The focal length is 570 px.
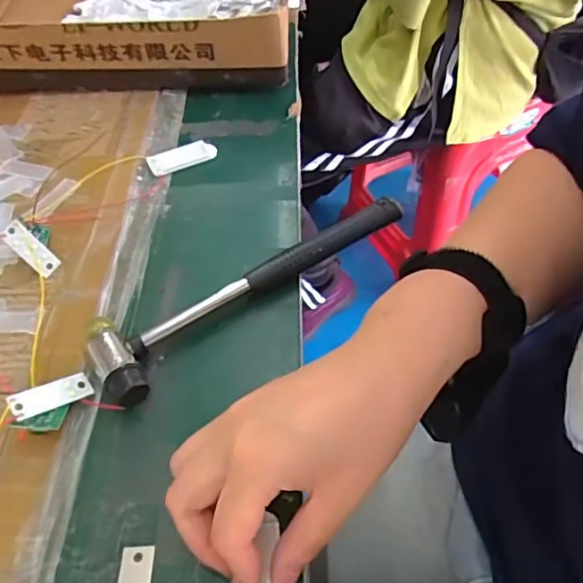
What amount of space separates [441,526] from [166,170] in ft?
1.130

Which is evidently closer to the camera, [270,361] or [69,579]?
[69,579]

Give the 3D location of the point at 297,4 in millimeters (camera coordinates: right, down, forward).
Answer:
(7, -340, 651)

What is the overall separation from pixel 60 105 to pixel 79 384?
0.308m

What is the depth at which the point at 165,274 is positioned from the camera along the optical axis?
413 mm

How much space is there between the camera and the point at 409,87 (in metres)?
0.780

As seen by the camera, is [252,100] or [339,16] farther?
[339,16]

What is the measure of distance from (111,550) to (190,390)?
0.308 ft

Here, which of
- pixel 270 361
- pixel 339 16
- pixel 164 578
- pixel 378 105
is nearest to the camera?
pixel 164 578

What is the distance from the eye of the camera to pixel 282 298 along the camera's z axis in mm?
393

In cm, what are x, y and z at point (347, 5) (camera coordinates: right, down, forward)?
(10.4, -52.8, 101.4)

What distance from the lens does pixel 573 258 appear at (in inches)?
12.59

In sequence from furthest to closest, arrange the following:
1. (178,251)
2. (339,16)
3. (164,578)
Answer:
(339,16), (178,251), (164,578)

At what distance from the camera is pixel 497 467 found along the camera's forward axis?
342 millimetres

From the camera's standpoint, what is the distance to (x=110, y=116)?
0.519 m

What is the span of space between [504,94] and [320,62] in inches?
17.53

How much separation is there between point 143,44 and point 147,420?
33.1 cm

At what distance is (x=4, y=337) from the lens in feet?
1.245

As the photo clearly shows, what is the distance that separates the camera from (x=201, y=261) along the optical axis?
0.422 meters

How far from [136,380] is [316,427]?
0.135 m

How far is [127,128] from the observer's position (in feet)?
1.666

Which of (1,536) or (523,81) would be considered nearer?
(1,536)

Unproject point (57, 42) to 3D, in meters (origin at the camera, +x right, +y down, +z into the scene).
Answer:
(-0.205, -0.219, 0.489)
